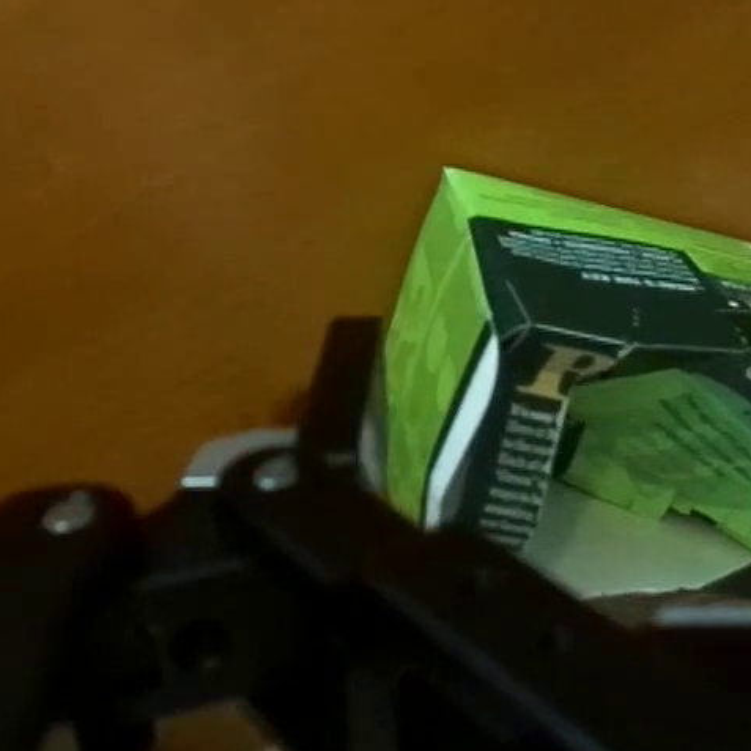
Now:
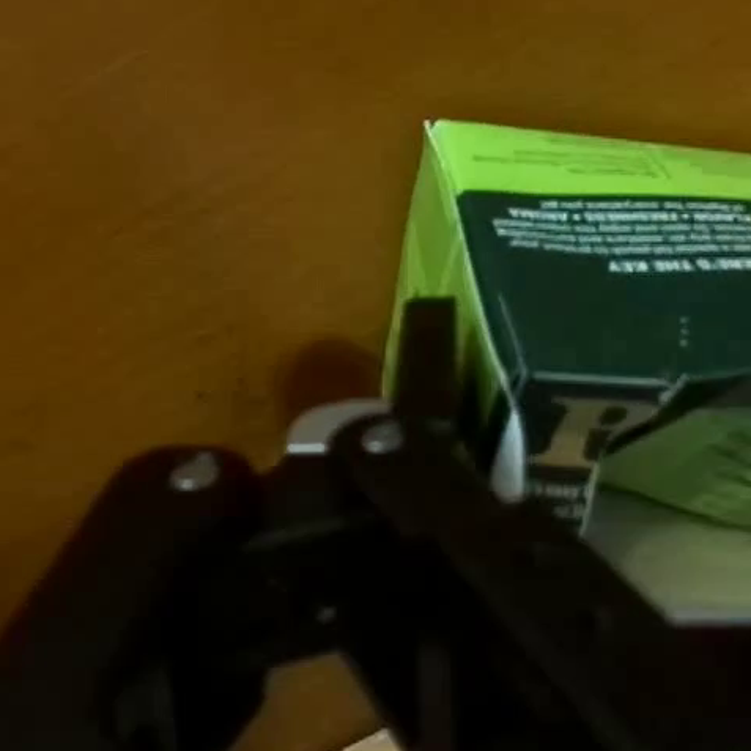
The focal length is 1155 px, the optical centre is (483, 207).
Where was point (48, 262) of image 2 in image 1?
[103, 326]
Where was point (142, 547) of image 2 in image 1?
on the gripper
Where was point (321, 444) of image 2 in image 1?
on the gripper
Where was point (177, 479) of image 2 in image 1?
on the gripper
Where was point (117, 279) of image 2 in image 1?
[156, 339]
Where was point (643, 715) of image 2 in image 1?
on the gripper
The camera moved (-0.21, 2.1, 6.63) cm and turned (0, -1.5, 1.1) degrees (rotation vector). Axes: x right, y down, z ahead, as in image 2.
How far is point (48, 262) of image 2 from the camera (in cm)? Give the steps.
Match in image 1: (103, 326)
Lens distortion: small
Without the rotation = (103, 326) rotated by (0, 1.5, -1.1) degrees = (139, 332)
Parallax in x = 139 − 48 = 91 px
Pixels from centre = 139 − 483 = -344 px
Depth = (focal length × move right − pixels from centre × move ahead) / parallax = (1155 × (-0.21) − (-344) × 6.63) / 91 = (-242.55 − (-2280.72)) / 91 = 2038.17 / 91 = 22.4 cm
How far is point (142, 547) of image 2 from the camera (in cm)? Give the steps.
Match in image 1: it moves with the camera, so can't triangulate
Depth ≈ 10.1 cm
